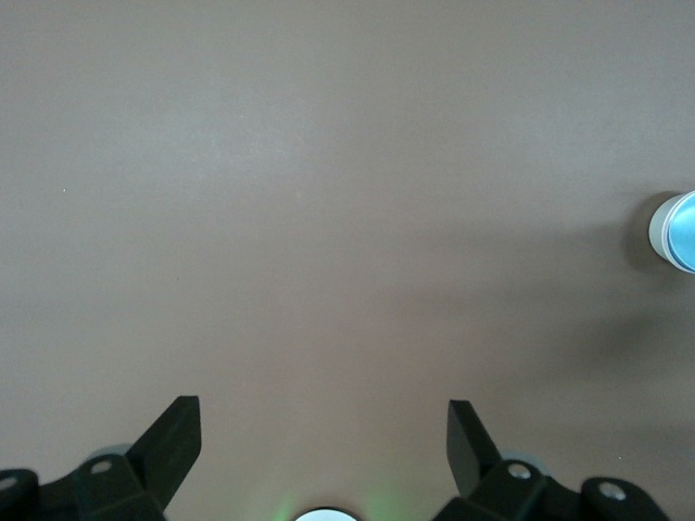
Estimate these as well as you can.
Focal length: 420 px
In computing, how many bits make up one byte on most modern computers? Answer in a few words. Eight bits
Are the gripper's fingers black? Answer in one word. Yes
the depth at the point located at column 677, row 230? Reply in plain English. The range from the camera to the point located at column 677, row 230 is 55.2 centimetres.
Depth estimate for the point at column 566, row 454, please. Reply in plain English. Looking through the camera, the point at column 566, row 454 is about 67.0 centimetres away.
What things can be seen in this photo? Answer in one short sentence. A plain greyish surface, two black gripper fingers, a round white item with a light blue inside or top, and part of a pale round shape at the bottom edge.
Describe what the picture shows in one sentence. A robot gripper's two black fingers reach in from the bottom over a mostly empty grey surface, with a white and light blue round object partly cut off at the right edge.
